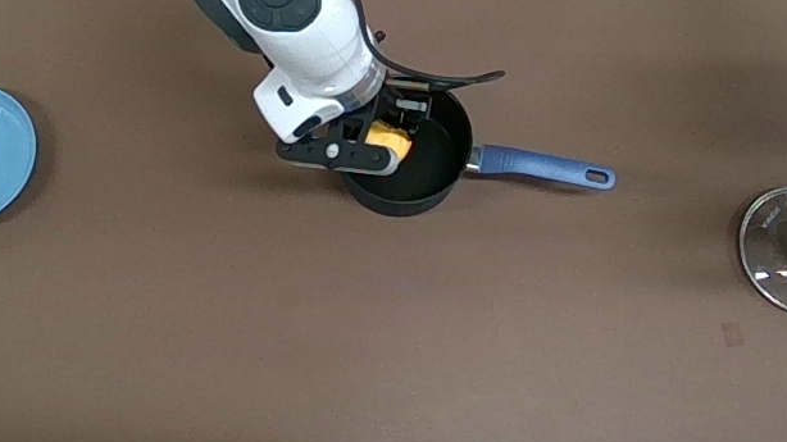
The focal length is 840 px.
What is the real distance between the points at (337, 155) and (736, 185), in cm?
60.6
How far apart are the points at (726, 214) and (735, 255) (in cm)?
5.5
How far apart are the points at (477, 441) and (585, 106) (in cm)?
46.8
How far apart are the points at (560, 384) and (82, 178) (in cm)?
66.6
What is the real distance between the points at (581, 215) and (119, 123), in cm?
62.7
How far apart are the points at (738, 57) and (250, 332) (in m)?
0.77
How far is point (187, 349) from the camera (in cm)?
103.5
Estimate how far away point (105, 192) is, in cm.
110.3
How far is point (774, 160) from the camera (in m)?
1.11
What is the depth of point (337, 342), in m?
1.04
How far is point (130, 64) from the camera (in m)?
1.16
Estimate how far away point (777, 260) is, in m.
1.07
